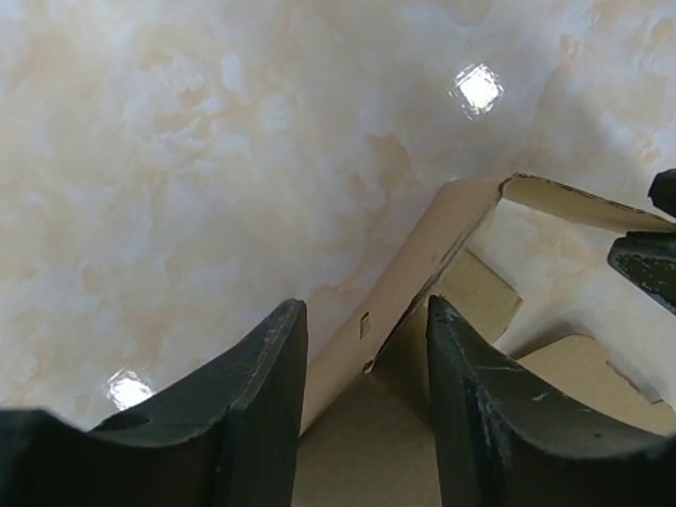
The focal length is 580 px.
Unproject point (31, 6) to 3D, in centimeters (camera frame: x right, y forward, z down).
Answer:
(-10.9, 20.6, -8.8)

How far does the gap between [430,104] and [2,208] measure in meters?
0.16

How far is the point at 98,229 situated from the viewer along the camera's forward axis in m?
0.22

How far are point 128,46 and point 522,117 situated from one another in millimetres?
146

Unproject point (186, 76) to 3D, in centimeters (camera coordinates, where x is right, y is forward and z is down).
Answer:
(-5.5, 21.0, -6.4)

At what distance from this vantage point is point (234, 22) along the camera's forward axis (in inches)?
8.17

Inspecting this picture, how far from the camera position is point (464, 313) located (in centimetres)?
21.9

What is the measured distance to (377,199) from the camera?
0.22m

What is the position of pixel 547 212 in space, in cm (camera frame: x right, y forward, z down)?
(7.7, 20.8, -1.5)

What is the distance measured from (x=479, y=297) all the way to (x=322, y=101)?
9.4cm

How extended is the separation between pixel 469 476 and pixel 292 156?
0.490 ft

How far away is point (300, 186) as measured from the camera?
0.22 meters

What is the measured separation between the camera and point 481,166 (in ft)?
0.71

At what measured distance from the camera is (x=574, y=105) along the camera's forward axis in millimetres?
212

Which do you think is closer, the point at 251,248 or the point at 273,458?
the point at 273,458

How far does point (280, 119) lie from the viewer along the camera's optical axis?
212mm

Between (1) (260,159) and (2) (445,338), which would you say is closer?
(2) (445,338)

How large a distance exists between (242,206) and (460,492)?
14.5cm

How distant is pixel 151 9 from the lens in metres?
0.21
